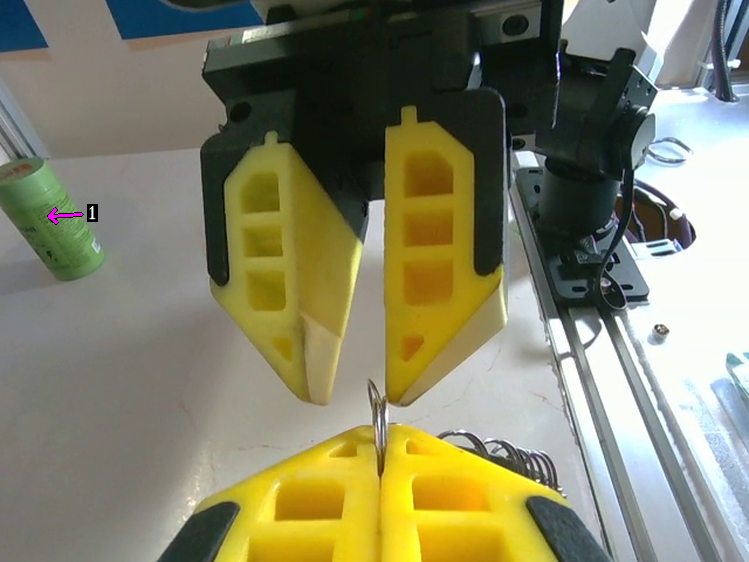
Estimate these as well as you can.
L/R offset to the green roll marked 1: 29 cm left
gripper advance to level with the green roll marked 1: 32 cm
